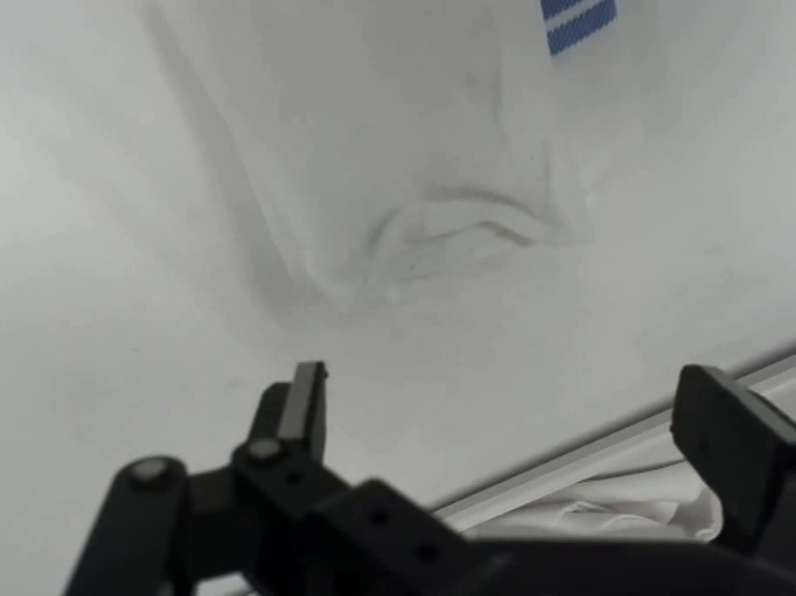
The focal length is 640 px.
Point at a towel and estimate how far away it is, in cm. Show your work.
Pixel: (386, 98)
Endpoints: (239, 158), (552, 87)
Span in pixels = √((552 - 239)² + (158 - 87)²) = 321 px
Real span ≈ 15.6 cm
Distance from the camera = focal length · real span / span in pixels = 640 · 15.6 / 321 = 31.1 cm
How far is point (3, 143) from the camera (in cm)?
31.2
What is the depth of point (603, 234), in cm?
35.9
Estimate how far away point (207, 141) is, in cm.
31.6
